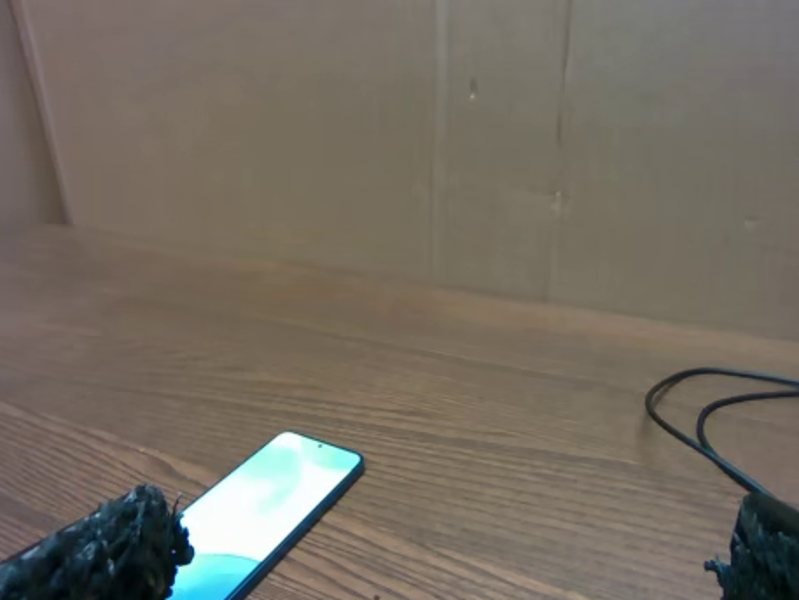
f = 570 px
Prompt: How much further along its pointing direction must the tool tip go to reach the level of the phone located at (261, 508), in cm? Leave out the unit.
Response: 19.3

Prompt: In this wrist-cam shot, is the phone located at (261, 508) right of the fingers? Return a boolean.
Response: false

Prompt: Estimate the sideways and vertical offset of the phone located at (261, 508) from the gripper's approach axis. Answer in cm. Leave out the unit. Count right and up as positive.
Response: (-12.4, -18.2)

